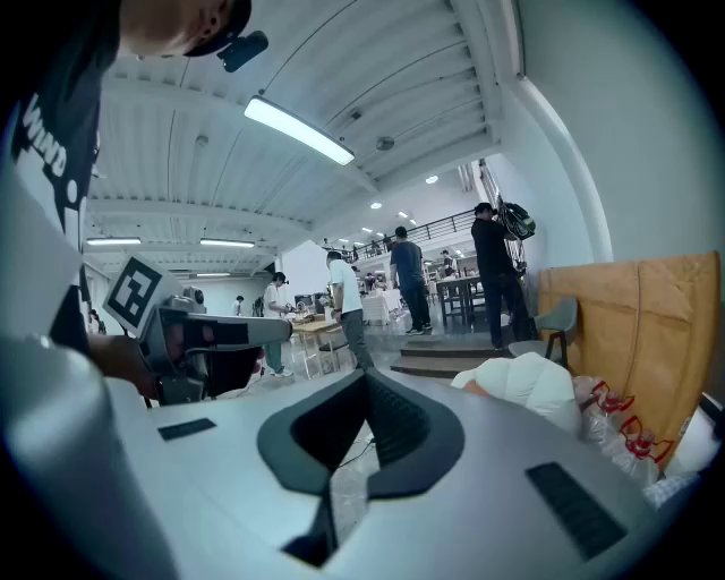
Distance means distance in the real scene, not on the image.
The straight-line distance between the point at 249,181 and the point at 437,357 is 3.54 meters.
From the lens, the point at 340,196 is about 2.94 meters away.
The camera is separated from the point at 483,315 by 2.56 meters.
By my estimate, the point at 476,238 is 1.57 meters from the camera.
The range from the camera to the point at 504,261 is 1.42 meters.
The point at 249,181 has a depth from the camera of 1.96 meters.
